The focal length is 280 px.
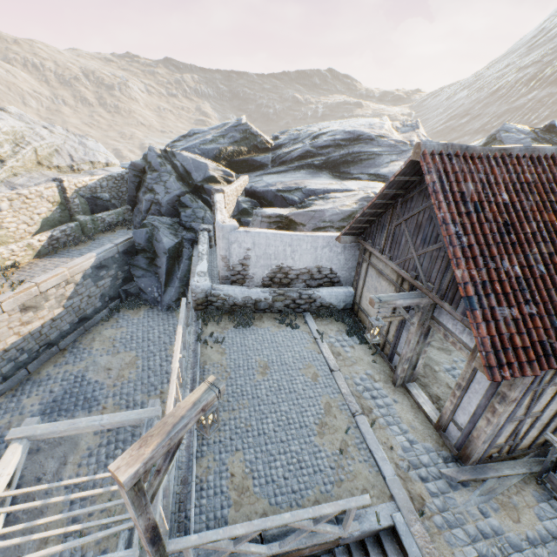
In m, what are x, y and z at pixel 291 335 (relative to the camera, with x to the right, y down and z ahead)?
(0.43, 1.94, 9.47)

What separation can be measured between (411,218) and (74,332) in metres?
15.3

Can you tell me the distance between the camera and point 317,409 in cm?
701

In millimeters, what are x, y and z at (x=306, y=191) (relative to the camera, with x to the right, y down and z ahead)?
(1765, -5403, 17375)

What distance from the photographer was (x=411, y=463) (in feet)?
19.6

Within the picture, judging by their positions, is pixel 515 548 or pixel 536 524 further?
pixel 536 524

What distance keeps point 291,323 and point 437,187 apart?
614cm

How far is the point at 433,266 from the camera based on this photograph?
6113 mm

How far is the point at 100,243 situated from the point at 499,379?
17959 millimetres

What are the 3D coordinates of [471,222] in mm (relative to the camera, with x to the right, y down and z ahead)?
(3496, -1018, 5051)

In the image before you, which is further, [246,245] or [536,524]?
[246,245]

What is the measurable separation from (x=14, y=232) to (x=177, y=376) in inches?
508

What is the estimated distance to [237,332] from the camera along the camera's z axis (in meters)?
9.46

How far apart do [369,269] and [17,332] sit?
13656 millimetres

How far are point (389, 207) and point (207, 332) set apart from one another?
682 centimetres

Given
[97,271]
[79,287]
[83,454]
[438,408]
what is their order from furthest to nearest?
[97,271]
[79,287]
[83,454]
[438,408]

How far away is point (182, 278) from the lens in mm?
15906

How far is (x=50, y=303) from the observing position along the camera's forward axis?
12.2 metres

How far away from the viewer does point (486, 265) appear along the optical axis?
4816 mm

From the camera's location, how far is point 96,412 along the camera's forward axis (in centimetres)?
1023

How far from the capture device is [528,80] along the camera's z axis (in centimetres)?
7250

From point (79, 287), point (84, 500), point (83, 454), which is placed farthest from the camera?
point (79, 287)

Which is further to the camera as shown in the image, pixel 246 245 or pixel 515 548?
pixel 246 245
